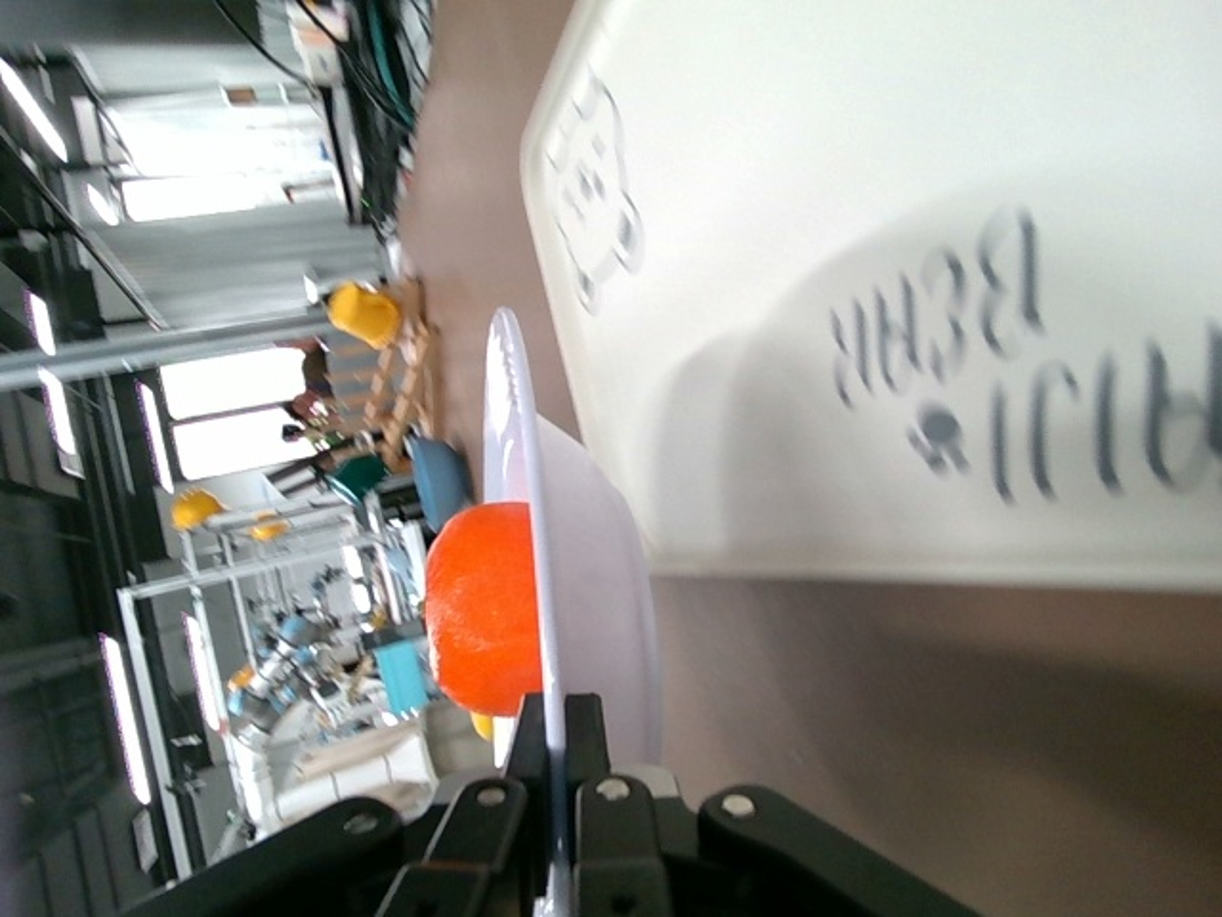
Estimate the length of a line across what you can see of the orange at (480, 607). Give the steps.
Real span: about 6.0 cm
Edges: (473, 507), (488, 717)
Apparent span = sqrt((488 - 473)^2 + (717 - 507)^2) = 211 px
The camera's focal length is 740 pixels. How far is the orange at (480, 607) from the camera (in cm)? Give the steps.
Distance = focal length * real span / apparent span = 740 * 6.0 / 211 = 21.0 cm
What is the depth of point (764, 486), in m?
0.298
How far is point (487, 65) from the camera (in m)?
0.532
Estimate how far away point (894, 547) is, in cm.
23.4
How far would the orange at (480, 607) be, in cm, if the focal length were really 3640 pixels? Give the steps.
Distance = focal length * real span / apparent span = 3640 * 6.0 / 211 = 103.5 cm
